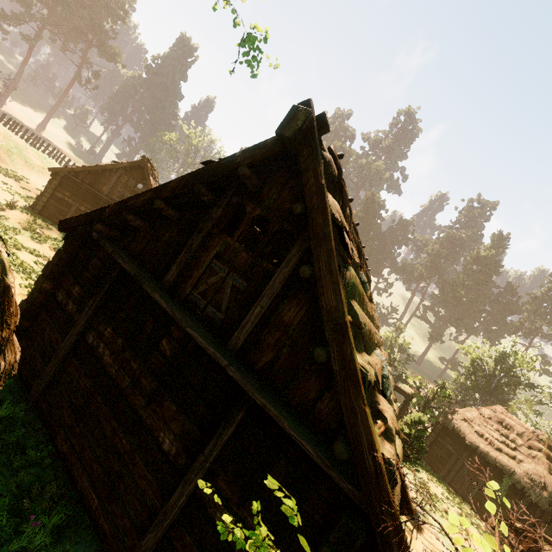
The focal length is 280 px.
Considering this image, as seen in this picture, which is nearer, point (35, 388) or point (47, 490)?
point (47, 490)

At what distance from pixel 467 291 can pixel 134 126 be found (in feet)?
312

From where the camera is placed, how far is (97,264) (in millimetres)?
6305

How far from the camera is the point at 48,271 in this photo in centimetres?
644

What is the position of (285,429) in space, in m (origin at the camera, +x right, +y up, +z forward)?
(0.12, -2.08, 3.76)

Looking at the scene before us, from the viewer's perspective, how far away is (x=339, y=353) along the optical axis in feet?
12.0

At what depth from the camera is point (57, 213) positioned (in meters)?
20.8

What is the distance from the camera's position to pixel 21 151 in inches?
1169

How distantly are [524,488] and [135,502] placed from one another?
70.4 ft

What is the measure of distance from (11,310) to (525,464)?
968 inches

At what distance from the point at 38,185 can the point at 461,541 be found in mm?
37924

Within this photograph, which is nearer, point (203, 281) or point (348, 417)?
point (348, 417)

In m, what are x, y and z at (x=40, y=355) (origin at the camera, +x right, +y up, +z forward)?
(-5.41, -1.83, 6.33)

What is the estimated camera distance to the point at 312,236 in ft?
13.8

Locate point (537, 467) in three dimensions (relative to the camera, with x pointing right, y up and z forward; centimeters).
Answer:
(1523, -1112, 1606)

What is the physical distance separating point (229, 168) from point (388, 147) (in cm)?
8743

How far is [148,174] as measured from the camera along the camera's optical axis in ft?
71.8

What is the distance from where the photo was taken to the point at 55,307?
6496 mm

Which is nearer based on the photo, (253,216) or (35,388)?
(253,216)

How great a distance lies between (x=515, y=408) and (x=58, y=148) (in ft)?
262

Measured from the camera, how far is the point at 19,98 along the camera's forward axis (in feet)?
225

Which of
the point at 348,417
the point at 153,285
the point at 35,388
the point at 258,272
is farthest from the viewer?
the point at 35,388

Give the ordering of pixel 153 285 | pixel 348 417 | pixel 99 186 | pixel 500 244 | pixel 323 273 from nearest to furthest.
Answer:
pixel 348 417 < pixel 323 273 < pixel 153 285 < pixel 99 186 < pixel 500 244
